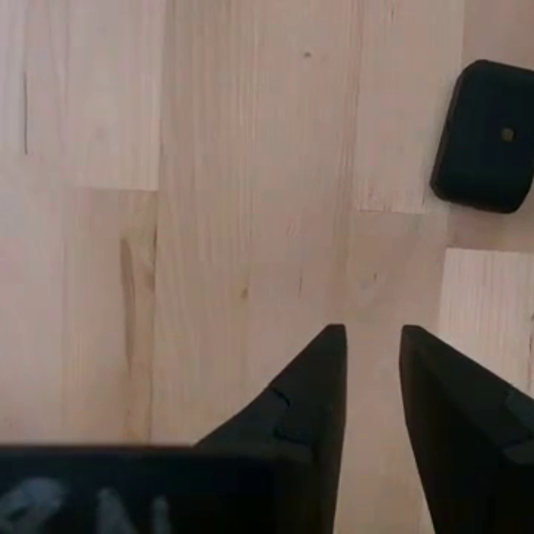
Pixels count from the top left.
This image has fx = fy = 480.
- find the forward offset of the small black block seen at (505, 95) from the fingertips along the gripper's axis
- About 12.2 cm, forward only.
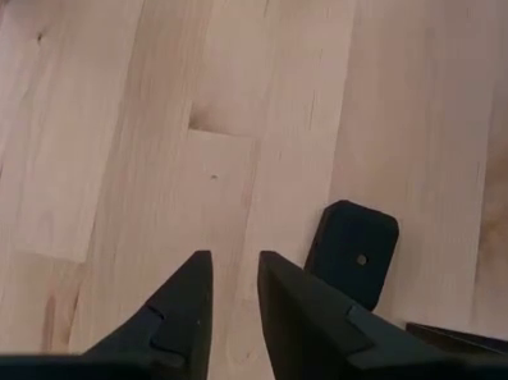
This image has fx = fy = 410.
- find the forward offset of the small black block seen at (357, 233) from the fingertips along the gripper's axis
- About 11.8 cm, forward only.
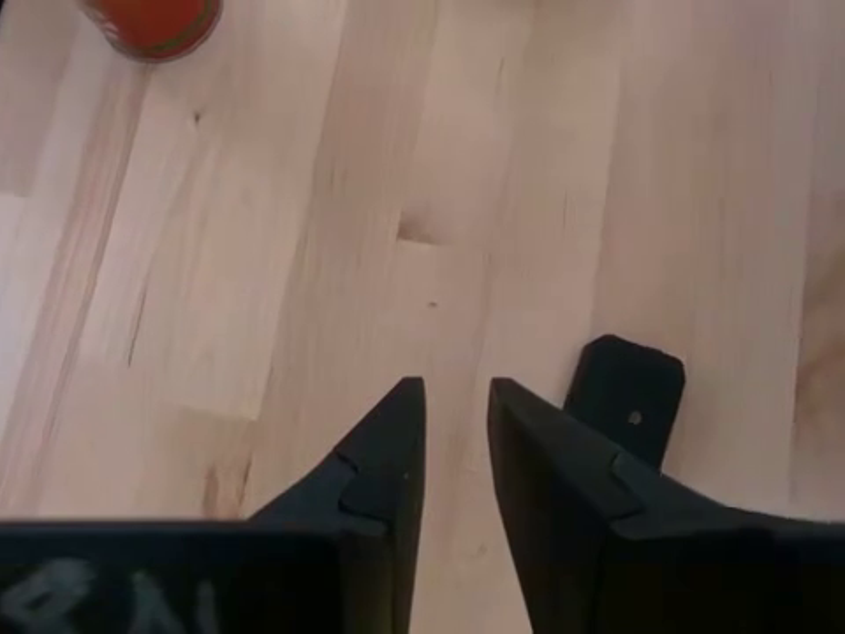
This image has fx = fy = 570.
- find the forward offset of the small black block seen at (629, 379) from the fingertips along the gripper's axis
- About 11.6 cm, forward only.
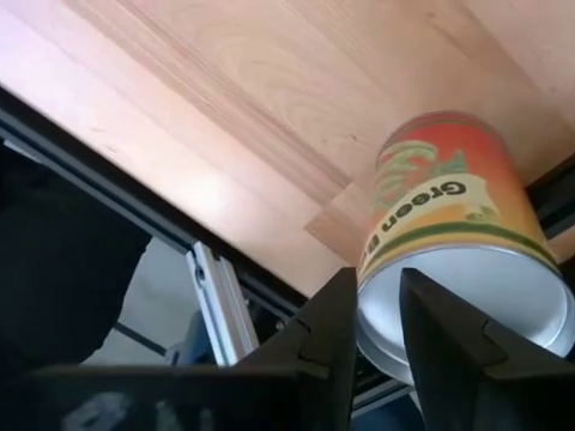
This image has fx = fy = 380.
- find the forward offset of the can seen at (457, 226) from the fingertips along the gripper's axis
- About 0.9 cm, forward only.
